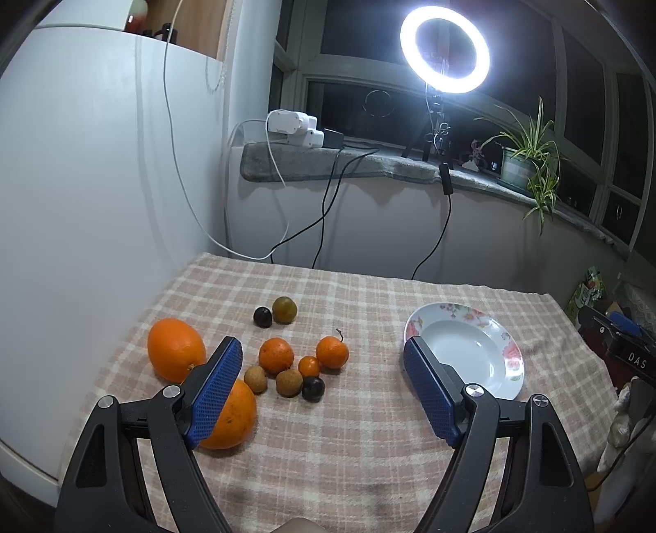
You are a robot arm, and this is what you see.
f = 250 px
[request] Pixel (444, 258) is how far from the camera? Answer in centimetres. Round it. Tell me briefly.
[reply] Seen from the camera, pixel (444, 258) lies at a depth of 60 cm.
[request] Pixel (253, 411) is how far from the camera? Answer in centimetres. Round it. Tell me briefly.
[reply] Seen from the camera, pixel (253, 411) lies at a depth of 19 cm.
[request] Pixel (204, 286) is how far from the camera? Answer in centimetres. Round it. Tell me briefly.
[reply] Seen from the camera, pixel (204, 286) lies at a depth of 38 cm.
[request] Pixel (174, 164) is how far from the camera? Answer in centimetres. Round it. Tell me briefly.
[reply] Seen from the camera, pixel (174, 164) lies at a depth of 33 cm.
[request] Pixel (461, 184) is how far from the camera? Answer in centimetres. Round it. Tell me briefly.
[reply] Seen from the camera, pixel (461, 184) lies at a depth of 49 cm.
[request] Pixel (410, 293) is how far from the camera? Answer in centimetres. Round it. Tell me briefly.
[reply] Seen from the camera, pixel (410, 293) lies at a depth of 42 cm.
